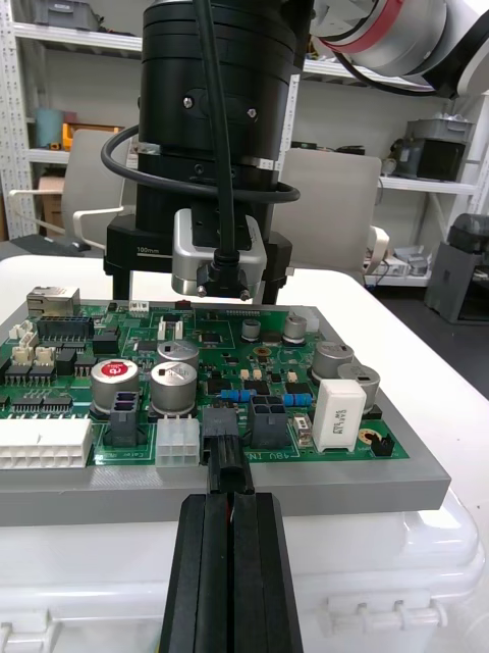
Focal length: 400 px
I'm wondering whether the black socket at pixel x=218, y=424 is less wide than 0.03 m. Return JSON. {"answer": true}
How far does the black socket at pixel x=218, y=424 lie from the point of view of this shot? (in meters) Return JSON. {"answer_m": 0.140}
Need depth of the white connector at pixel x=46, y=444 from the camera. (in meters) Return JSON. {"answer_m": 0.126}
